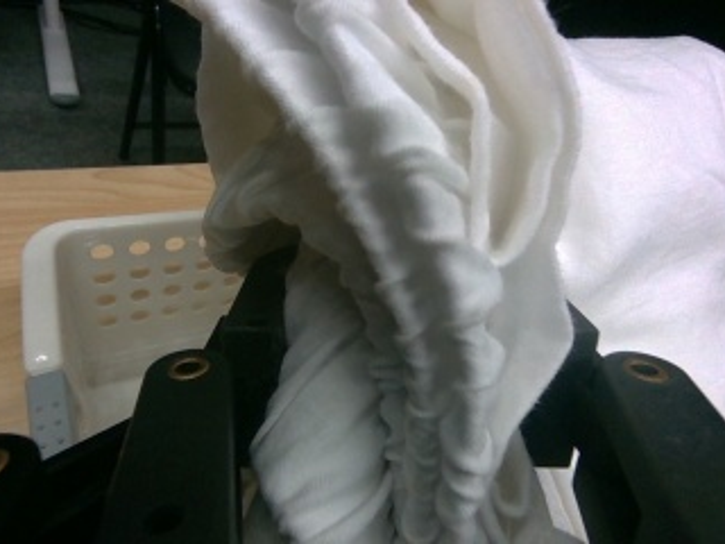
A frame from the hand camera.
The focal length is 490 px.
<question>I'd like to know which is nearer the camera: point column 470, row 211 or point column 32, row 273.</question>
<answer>point column 470, row 211</answer>
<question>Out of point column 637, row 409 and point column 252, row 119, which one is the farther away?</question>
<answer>point column 252, row 119</answer>
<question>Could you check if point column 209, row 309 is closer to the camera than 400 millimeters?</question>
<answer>yes</answer>
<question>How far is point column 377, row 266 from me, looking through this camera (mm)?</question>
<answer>68 millimeters</answer>
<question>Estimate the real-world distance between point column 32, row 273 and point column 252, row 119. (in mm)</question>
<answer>132 millimeters</answer>
